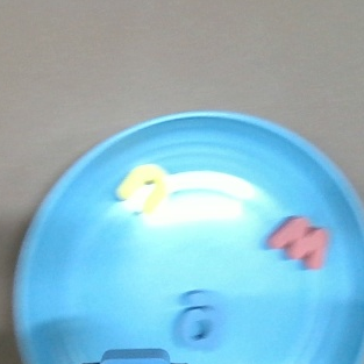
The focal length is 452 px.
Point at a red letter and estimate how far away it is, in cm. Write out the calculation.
Position in the image: (298, 240)
Endpoints: (278, 228), (326, 253)
Apparent size = sqrt((326 - 278)**2 + (253 - 228)**2) = 54 px
Physical size ~ 3.3 cm
Depth = focal length * physical size / apparent size = 452 * 3.3 / 54 = 27.6 cm
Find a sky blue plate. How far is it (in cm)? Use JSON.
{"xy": [255, 326], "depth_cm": 26.6}
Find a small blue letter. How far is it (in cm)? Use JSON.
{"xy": [195, 320], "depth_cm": 25.9}
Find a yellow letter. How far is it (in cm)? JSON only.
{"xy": [148, 172], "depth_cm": 24.4}
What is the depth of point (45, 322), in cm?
23.5
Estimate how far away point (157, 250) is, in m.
0.254
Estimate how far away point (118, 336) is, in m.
0.251
